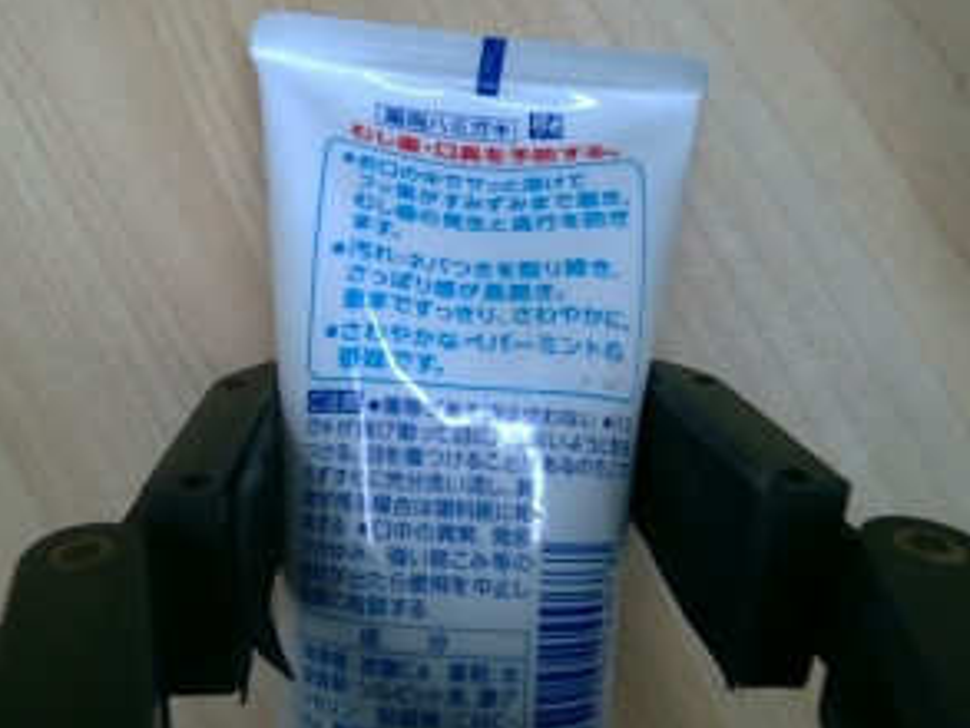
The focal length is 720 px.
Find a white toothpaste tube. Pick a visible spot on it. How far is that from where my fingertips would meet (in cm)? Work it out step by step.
Where the fingertips would meet: pixel (459, 405), depth ~ 11.2 cm
White toothpaste tube: pixel (471, 266), depth ~ 7.9 cm
Forward = object depth - fingertip depth = 7.9 - 11.2 = -3.3 cm
Right of the fingertips ~ -0.1 cm
Down from the fingertips ~ -1.7 cm
Total distance = sqrt(forward**2 + right**2 + down**2) = sqrt((-3.3)**2 + (-0.1)**2 + (-1.7)**2) = 3.7 cm
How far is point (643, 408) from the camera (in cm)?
8.5
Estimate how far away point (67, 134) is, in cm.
10.6
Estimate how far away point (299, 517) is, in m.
0.08
